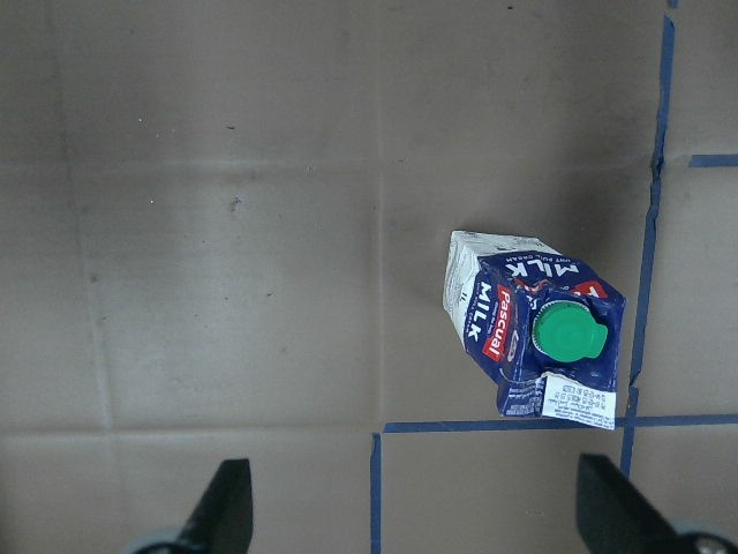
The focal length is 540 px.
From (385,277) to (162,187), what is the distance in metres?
0.198

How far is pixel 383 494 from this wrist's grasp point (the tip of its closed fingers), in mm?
374

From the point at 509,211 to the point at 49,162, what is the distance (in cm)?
37.6

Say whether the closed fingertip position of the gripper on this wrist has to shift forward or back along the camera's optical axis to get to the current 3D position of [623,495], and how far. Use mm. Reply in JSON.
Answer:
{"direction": "back", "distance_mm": 39}

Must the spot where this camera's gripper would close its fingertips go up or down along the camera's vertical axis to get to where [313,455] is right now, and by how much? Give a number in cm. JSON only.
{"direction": "down", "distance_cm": 10.5}

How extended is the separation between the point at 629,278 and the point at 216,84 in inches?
14.86

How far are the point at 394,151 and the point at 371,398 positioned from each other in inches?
8.54

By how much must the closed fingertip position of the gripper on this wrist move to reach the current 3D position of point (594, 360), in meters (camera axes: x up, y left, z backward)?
(0.015, -0.105, -0.121)

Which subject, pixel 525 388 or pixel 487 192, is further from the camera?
pixel 487 192

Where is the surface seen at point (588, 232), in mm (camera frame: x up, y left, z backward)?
(39, -184, -451)

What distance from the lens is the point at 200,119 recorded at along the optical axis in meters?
0.424

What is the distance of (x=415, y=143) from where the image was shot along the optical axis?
432 mm

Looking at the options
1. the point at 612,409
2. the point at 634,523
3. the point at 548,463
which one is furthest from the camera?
the point at 548,463

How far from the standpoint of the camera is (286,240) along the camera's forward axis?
1.469 ft

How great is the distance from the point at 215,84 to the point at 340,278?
18.3 cm

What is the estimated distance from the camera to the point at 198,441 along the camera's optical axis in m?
0.487

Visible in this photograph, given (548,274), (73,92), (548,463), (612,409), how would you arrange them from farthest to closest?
(548,463) → (73,92) → (548,274) → (612,409)

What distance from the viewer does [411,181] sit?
43.9 centimetres

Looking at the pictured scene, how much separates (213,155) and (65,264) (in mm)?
158

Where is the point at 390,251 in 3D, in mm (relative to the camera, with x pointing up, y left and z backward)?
(24, -17, -452)

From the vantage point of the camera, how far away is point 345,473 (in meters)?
0.499

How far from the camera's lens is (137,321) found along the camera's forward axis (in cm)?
46.1

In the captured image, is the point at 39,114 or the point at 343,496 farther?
the point at 343,496

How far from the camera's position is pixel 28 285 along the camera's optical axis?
17.77 inches

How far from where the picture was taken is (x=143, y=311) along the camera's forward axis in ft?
1.505

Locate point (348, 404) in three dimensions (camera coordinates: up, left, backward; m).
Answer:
(-0.113, 0.020, -0.483)

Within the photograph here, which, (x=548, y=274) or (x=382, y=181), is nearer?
(x=548, y=274)
